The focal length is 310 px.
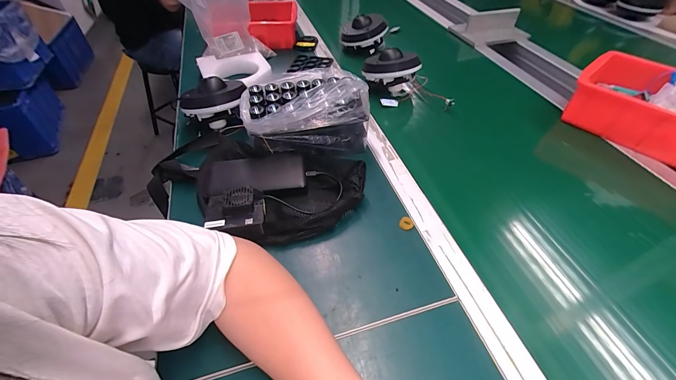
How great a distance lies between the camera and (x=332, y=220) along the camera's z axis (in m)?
0.430

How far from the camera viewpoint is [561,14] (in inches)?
49.10

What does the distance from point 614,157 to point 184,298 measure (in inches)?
30.68

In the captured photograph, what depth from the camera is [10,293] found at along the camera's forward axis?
16.9 cm

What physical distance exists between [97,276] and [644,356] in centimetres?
54.2

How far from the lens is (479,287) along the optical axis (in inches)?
15.26

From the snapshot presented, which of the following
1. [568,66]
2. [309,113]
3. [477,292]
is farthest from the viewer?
[568,66]

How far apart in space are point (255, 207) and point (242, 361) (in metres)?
0.185

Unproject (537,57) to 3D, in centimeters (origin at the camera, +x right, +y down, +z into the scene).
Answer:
(58.0, -38.5, 89.2)

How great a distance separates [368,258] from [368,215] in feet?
0.246

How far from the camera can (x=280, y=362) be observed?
0.281 m

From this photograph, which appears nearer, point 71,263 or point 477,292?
point 71,263

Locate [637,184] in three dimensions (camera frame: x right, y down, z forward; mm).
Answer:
(579, -10, 594)

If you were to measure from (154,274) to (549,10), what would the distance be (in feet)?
5.539

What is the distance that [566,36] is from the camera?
4.288 ft

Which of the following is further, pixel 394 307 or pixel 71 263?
pixel 394 307

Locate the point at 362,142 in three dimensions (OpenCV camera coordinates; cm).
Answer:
(4.2, -8.4, 54.4)

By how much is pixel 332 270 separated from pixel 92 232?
0.261m

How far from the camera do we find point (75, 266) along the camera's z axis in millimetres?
205

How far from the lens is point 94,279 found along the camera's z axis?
0.211 meters

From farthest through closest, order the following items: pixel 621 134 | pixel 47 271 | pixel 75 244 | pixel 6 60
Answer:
1. pixel 6 60
2. pixel 621 134
3. pixel 75 244
4. pixel 47 271

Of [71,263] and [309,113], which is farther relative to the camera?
[309,113]

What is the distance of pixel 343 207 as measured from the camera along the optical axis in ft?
1.433
